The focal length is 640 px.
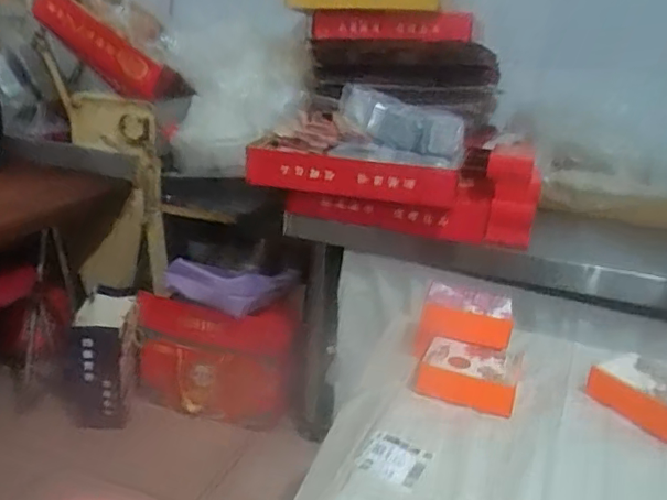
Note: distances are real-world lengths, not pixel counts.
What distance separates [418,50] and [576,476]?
1369 mm

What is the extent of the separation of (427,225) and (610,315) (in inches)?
19.03

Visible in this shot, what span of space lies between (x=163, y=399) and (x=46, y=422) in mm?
368

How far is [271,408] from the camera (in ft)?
6.176

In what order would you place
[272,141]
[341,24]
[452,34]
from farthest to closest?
1. [341,24]
2. [452,34]
3. [272,141]

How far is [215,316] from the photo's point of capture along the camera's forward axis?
5.981ft

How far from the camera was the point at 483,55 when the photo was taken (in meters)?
1.824

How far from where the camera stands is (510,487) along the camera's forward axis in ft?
2.351

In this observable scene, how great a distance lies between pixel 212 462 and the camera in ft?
6.230

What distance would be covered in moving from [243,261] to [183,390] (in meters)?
0.776

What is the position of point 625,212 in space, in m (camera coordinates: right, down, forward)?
(0.840, -0.109, 1.844)

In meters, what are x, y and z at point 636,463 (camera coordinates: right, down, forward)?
(0.380, 0.267, 0.803)

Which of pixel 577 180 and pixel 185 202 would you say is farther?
pixel 185 202

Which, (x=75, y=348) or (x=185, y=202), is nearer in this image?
(x=75, y=348)

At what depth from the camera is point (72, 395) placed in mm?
1891

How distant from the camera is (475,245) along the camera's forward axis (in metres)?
1.511

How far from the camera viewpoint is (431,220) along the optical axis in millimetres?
1488

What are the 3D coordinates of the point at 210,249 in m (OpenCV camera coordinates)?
(-0.520, -0.002, 2.670)

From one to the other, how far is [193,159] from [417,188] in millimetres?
937

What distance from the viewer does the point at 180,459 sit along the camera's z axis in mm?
1906

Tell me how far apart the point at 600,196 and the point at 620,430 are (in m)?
1.151

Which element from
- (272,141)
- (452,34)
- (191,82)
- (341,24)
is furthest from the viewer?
(191,82)

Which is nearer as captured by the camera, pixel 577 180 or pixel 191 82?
pixel 577 180
